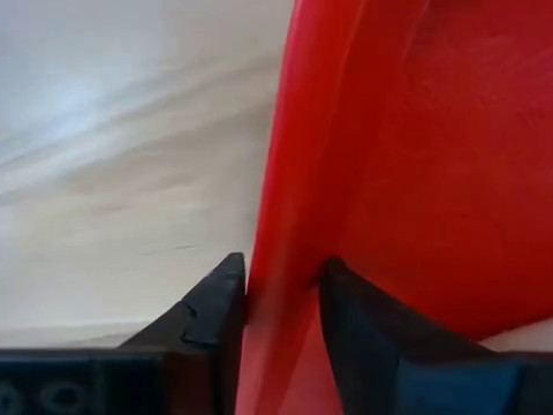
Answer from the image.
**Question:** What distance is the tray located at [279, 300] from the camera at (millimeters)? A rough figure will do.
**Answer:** The depth is 104 millimeters.

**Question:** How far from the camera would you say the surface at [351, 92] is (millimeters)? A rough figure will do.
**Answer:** Looks like 91 millimeters.

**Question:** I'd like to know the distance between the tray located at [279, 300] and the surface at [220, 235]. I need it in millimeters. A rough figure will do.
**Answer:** I'd say 30 millimeters.

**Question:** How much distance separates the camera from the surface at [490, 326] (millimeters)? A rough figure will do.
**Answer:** The surface at [490, 326] sits about 122 millimeters away.

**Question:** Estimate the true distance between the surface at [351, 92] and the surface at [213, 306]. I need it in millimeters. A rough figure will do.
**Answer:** Around 59 millimeters.

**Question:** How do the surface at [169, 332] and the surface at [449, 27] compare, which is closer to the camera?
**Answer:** The surface at [169, 332] is closest.

